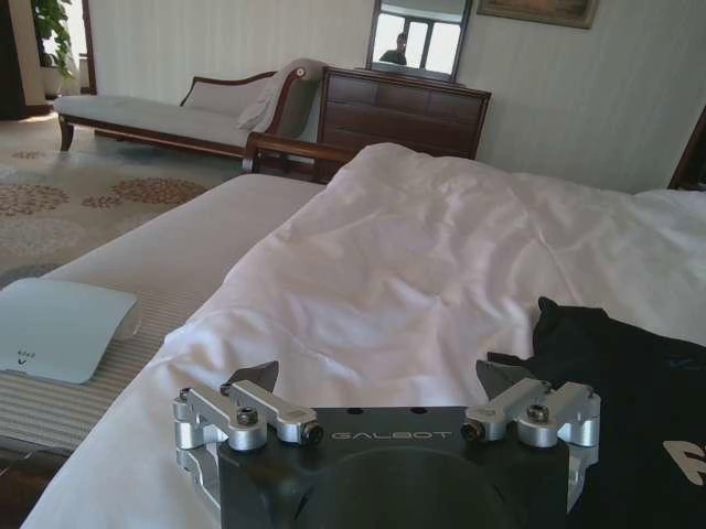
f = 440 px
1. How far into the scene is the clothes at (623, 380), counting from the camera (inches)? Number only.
18.3
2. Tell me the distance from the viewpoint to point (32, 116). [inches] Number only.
160.1
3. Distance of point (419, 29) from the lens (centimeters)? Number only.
316.6
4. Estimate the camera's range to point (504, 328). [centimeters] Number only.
53.1
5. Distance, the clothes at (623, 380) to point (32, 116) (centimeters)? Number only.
514.1
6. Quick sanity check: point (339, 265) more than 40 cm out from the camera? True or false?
True
